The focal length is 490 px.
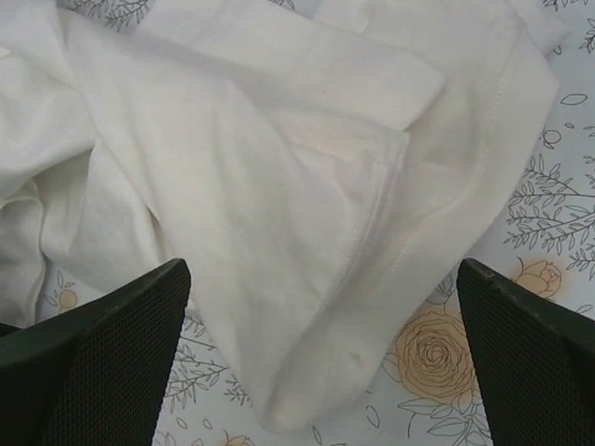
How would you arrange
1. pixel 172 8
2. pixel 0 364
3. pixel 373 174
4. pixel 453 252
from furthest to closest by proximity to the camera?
pixel 172 8, pixel 453 252, pixel 373 174, pixel 0 364

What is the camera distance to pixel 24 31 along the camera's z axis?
0.808 ft

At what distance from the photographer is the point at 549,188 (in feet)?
0.69

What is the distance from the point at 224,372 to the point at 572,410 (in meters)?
0.20

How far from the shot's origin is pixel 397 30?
0.22 m

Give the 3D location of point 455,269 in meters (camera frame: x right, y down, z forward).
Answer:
(0.073, 0.021, 0.222)

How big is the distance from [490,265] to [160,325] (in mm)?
152

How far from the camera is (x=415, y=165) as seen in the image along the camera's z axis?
0.21 m

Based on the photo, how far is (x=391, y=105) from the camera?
181mm

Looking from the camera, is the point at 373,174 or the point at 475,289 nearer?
the point at 475,289

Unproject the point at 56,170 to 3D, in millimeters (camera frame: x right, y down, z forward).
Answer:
(-144, -32, 299)

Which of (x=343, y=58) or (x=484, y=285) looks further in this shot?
(x=343, y=58)

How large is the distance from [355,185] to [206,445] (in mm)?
176

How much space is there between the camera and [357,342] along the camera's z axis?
219 mm

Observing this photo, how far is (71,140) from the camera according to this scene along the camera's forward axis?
9.26 inches

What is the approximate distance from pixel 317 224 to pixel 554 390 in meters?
0.10

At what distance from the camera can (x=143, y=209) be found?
228 millimetres

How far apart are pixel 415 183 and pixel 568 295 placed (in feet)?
0.27

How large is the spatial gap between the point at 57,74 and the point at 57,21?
26 millimetres

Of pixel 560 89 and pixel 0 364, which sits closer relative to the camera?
pixel 0 364

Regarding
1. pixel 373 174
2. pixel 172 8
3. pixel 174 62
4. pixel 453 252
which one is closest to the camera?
pixel 373 174

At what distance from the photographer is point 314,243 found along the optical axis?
0.17m

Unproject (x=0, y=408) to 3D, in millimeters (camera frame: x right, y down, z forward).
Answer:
(-40, 25, 68)
